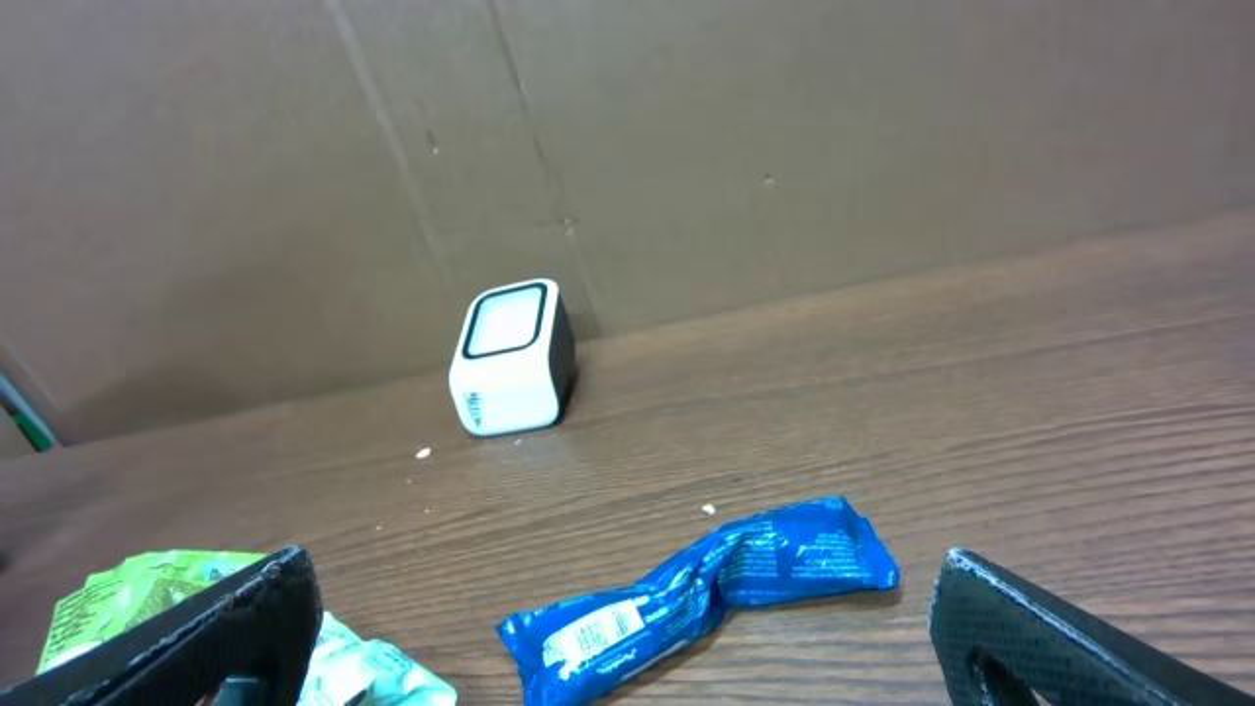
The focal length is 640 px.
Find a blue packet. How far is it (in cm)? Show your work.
Position in the image: (799, 552)
Endpoints: (518, 665), (872, 532)
Size in pixels = √((872 - 518)² + (665 - 532)²) = 378 px
True size ≈ 17.9 cm
Distance from the camera = focal length · true size / size in pixels = 640 · 17.9 / 378 = 30.3 cm
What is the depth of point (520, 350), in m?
0.53
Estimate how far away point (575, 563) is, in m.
0.38
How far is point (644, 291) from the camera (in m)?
0.64
